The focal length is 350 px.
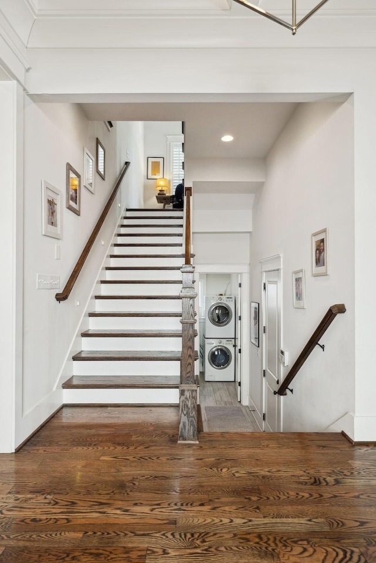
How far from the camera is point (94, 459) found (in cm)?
204

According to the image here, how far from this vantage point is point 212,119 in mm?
3549

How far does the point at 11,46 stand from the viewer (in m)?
2.06

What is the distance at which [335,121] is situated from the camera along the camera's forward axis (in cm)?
253

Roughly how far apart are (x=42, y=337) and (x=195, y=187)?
3.26 metres

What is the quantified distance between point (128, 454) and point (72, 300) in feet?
5.24

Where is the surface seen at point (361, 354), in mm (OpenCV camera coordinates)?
(1088, 460, 2227)

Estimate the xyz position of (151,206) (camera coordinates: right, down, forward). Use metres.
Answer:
(-0.87, -1.81, 8.55)

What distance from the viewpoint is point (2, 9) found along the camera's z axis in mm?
1969

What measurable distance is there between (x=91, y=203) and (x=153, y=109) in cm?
120

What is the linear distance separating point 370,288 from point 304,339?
102cm

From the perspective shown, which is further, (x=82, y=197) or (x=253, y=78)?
(x=82, y=197)

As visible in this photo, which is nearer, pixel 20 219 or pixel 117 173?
pixel 20 219

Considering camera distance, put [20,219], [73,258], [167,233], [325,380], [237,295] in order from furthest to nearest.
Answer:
[237,295], [167,233], [73,258], [325,380], [20,219]

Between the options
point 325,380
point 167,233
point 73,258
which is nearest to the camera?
point 325,380

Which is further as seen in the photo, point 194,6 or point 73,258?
point 73,258

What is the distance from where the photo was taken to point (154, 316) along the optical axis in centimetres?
368

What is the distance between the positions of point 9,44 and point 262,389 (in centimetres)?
455

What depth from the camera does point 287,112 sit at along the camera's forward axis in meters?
3.43

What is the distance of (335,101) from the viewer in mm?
2381

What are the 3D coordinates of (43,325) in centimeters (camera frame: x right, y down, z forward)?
(-105, 32, 256)

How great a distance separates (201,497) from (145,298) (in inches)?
96.3

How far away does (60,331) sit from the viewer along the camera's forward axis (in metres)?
2.91
